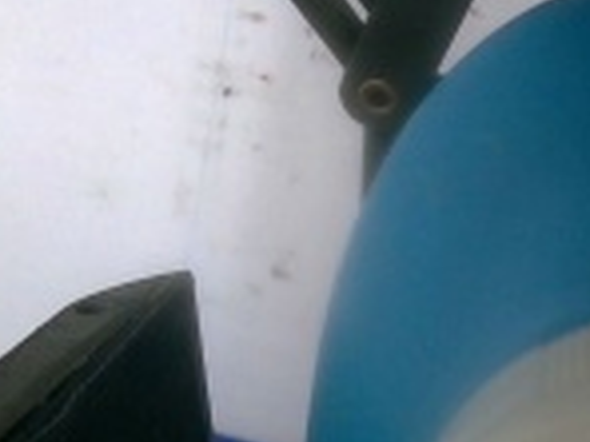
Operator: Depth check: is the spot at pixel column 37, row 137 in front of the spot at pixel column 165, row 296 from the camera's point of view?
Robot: no
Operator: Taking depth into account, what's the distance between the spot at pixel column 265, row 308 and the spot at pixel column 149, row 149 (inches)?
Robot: around 3.2 inches
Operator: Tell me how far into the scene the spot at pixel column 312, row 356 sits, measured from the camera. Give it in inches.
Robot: around 14.8 inches
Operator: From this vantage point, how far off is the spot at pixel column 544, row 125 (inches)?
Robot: around 2.7 inches
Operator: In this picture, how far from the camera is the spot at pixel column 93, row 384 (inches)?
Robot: around 3.3 inches
